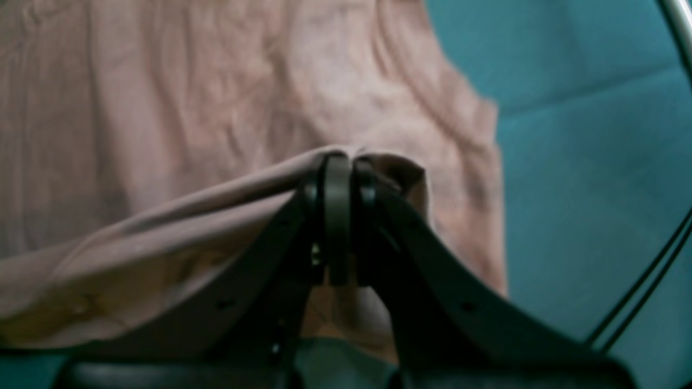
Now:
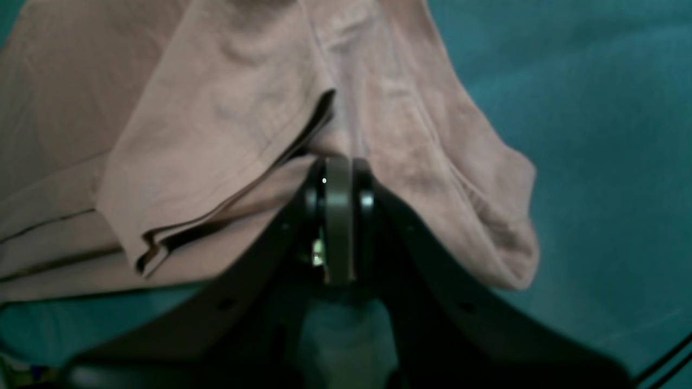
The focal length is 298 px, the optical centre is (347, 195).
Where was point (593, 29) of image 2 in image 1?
[506, 109]
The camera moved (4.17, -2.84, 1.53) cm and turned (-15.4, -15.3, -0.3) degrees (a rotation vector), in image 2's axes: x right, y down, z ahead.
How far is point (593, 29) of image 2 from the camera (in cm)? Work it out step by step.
Match in image 1: (506, 109)
Lens distortion: small
Corrected for the turn = (506, 109) rotated by (15.4, 15.3, 0.3) degrees = (667, -21)
Parallax in x = 667 - 593 = 74 px
Pixels from centre = 667 - 347 = 320 px
Depth = (focal length · move right - pixels from centre · move ahead) / parallax = (298 · 4.17 - 320 · 1.53) / 74 = (1242.66 - 489.6) / 74 = 753.06 / 74 = 10.2 cm
